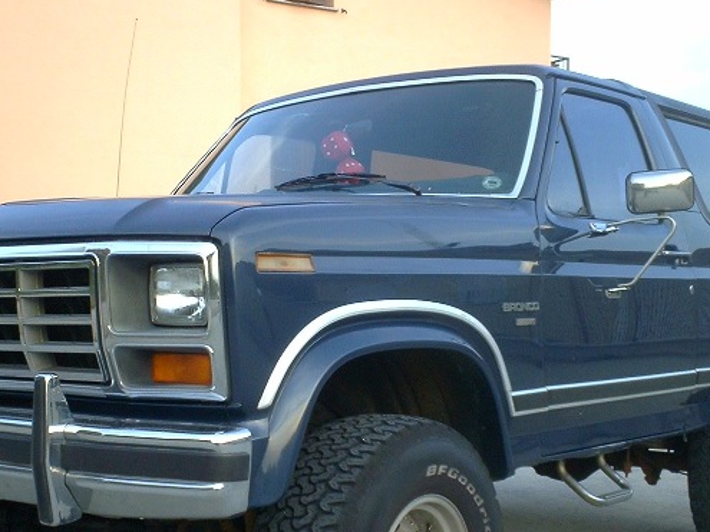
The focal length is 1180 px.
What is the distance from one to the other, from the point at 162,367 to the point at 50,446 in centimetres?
35

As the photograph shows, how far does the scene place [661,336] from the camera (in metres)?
4.75

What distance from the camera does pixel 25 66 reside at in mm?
15253

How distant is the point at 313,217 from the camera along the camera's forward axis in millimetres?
3278

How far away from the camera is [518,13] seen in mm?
20563

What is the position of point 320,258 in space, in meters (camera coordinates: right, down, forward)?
(-0.09, -0.02, 3.21)

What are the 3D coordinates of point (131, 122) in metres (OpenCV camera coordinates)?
(-3.04, -1.95, 16.04)

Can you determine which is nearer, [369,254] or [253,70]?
[369,254]

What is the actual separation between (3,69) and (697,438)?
1204 cm

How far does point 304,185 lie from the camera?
4.24 meters

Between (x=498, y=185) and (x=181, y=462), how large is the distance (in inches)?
70.4

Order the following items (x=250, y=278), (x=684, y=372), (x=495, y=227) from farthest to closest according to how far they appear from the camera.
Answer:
(x=684, y=372)
(x=495, y=227)
(x=250, y=278)

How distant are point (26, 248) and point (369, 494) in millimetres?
1153

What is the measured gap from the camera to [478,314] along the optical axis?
371cm

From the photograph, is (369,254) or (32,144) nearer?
(369,254)

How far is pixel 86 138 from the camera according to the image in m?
15.6

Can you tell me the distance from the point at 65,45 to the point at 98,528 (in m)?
12.9

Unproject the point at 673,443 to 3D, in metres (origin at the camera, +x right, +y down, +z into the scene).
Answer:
(1.48, 0.83, 5.48)

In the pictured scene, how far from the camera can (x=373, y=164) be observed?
14.6 ft

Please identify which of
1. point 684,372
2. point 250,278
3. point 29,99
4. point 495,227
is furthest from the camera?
point 29,99

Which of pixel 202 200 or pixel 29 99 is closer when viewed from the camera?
pixel 202 200

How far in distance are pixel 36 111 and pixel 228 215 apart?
12976mm

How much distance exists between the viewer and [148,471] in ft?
9.47
